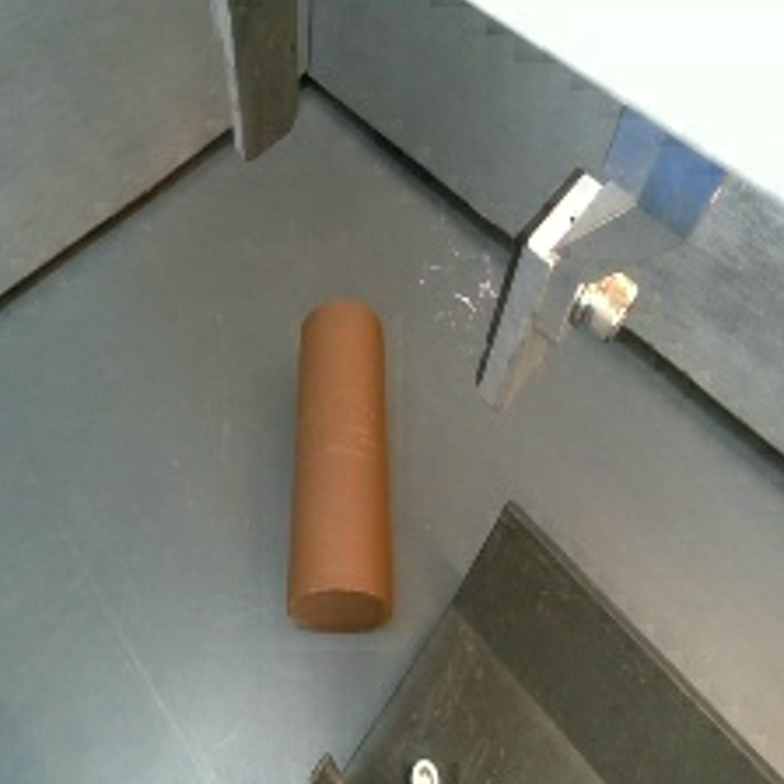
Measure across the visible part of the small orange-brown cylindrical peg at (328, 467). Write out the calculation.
Actual size ≈ 3.7 cm
Opposite edges: (295, 467), (386, 467)
Size in pixels = 386 − 295 = 91 px
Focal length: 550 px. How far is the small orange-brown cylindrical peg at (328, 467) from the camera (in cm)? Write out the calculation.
Depth = focal length × actual size ÷ size in pixels = 550 × 3.7 ÷ 91 = 22.4 cm
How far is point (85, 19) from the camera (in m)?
0.31
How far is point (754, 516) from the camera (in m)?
0.25
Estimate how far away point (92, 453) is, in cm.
26.0
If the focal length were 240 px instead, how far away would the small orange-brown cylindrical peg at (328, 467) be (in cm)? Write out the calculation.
Depth = focal length × actual size ÷ size in pixels = 240 × 3.7 ÷ 91 = 9.8 cm
